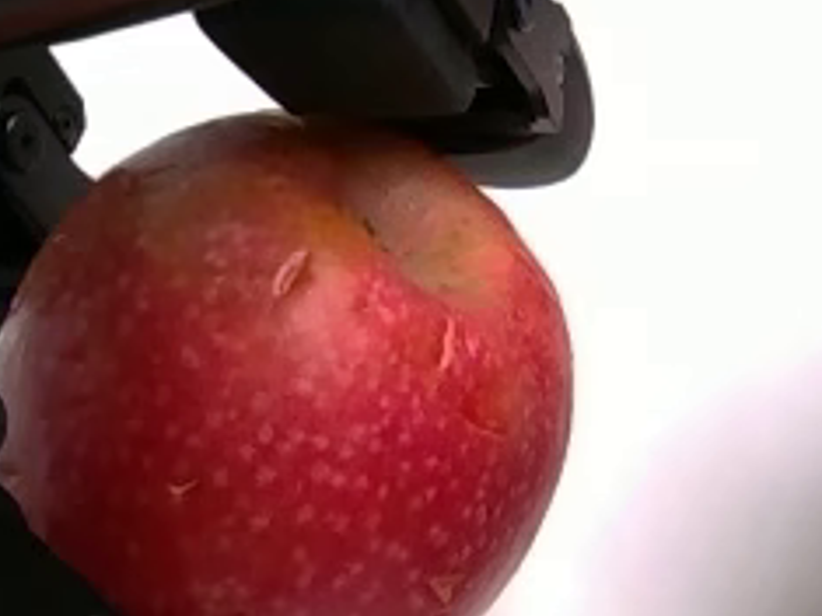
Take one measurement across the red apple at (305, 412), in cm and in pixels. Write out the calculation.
Actual size: about 5.8 cm
Endpoints: (103, 181), (480, 613)
Size in the image = sqrt((480 - 103)^2 + (613 - 181)^2) = 573 px
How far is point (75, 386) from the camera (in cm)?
12.8
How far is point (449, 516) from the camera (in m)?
0.13
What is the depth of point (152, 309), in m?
0.13
